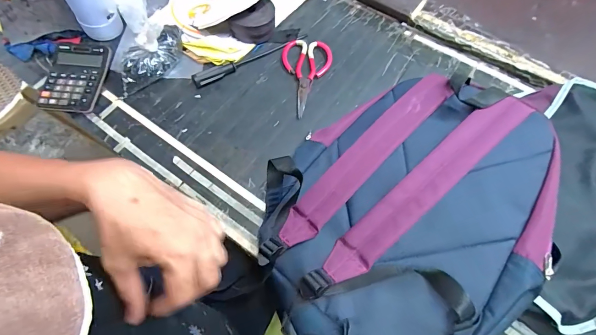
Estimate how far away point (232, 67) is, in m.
0.598
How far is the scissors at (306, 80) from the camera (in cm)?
60.7
